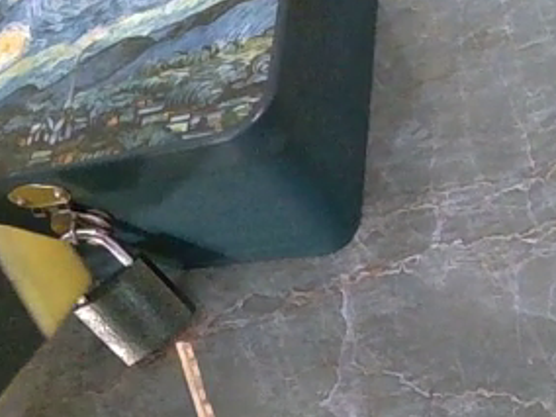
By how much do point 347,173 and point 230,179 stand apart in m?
0.048

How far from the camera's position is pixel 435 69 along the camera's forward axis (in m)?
0.283

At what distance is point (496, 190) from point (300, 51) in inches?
3.06

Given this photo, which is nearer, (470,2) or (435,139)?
(435,139)

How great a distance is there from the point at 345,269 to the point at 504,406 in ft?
0.230

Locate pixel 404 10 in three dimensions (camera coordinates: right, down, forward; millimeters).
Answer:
(49, -77, 305)

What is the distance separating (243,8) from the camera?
8.91 inches

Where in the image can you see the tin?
(126, 42)

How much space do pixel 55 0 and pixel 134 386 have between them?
14.1 centimetres

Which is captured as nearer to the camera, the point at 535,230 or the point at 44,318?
the point at 44,318

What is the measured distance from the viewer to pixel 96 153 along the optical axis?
0.224 m

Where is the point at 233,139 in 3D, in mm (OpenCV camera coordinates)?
(-12, -18, 204)

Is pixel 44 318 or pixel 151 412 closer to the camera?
pixel 44 318

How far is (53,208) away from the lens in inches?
9.71

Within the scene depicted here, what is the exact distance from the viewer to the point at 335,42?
255 mm

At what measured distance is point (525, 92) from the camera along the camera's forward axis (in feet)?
0.855

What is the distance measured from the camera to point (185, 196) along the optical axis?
0.768 ft

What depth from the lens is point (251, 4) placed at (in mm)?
226

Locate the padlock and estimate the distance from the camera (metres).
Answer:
(132, 312), 0.261 metres
